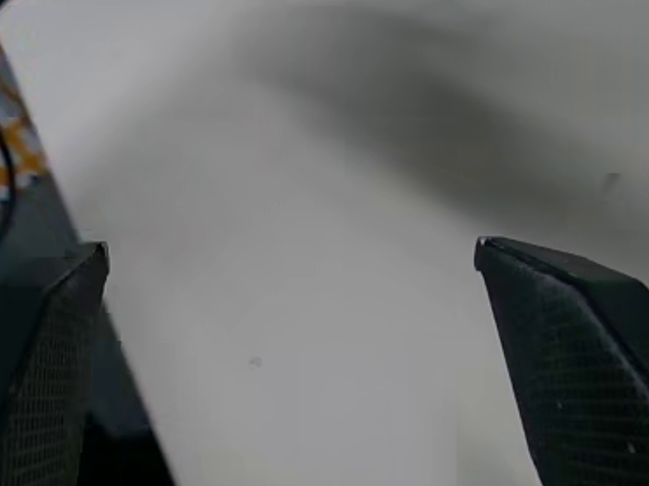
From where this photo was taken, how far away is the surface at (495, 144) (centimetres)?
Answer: 25.7 centimetres
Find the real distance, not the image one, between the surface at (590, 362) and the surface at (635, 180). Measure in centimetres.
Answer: 16.5 centimetres
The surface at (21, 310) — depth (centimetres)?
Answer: 7.1 centimetres
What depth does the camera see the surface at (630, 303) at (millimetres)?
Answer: 79 millimetres
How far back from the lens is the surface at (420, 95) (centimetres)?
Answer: 28.7 centimetres
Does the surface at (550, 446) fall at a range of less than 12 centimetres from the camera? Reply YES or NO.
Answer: YES
